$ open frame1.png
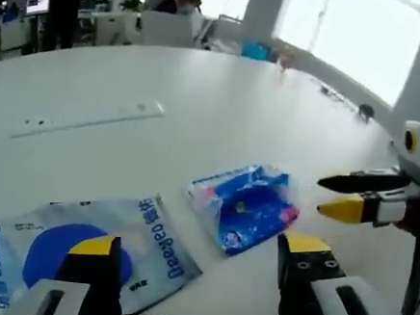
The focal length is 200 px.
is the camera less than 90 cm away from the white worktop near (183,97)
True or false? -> true
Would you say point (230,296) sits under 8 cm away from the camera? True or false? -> false
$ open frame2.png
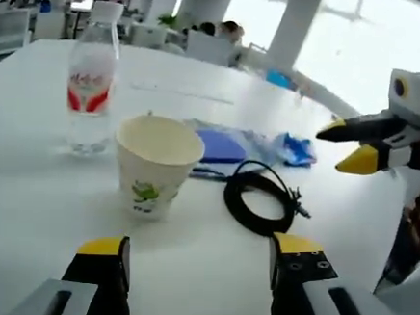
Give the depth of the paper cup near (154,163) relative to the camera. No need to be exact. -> around 13 cm
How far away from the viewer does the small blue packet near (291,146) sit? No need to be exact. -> around 44 cm
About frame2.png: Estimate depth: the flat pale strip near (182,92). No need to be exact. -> around 50 cm
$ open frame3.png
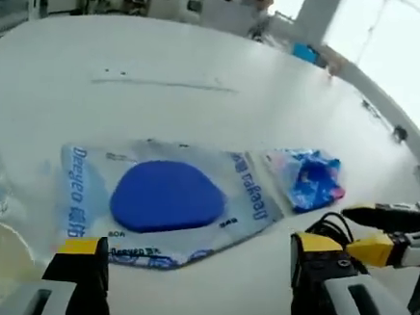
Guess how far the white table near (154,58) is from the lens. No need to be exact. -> around 41 cm
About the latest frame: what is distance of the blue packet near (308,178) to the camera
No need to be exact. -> around 28 cm
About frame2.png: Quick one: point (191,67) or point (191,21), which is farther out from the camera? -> point (191,21)
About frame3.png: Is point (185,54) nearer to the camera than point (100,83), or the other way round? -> point (100,83)
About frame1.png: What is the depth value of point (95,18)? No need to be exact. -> around 192 cm
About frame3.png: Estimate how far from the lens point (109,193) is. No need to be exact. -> around 17 cm
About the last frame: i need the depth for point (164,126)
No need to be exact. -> around 27 cm
